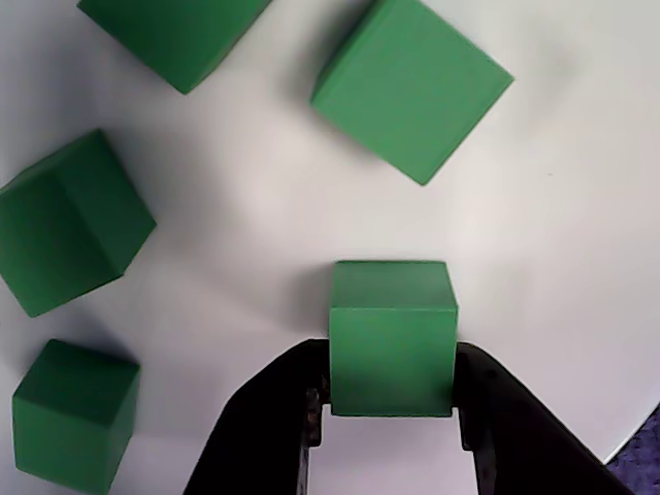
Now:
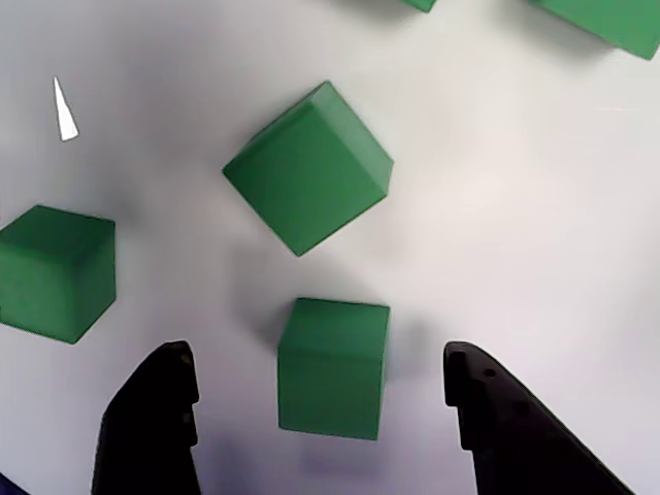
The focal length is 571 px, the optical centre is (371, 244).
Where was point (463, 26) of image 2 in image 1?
[237, 102]
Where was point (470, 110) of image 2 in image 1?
[232, 192]
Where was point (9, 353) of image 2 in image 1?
out of view
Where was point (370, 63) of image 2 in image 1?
[141, 130]
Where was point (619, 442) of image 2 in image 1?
out of view
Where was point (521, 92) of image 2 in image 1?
[288, 180]
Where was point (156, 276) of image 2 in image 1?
out of view
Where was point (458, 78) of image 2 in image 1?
[223, 158]
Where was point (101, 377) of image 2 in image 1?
out of view
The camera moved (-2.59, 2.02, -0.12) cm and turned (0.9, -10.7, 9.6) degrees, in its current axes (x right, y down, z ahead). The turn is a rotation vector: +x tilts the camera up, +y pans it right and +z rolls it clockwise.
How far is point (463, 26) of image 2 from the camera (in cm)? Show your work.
In image 1: (237, 102)
Lens distortion: too large to triangulate
Estimated depth: about 9.6 cm
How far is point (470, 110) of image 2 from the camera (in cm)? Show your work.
In image 1: (232, 192)
Lens distortion: small
Without the rotation = (232, 192) rotated by (-0.9, 10.7, -9.6) degrees = (335, 217)
Parallax in x = 335 - 470 = -135 px
Pixels from centre = 335 - 371 = -36 px
Depth = (focal length * move right - pixels from centre * move ahead) / parallax = (571 * (-2.59) - (-36) * (-0.12)) / (-135) = (-1478.89 - 4.32) / (-135) = -1483.21 / (-135) = 11.0 cm
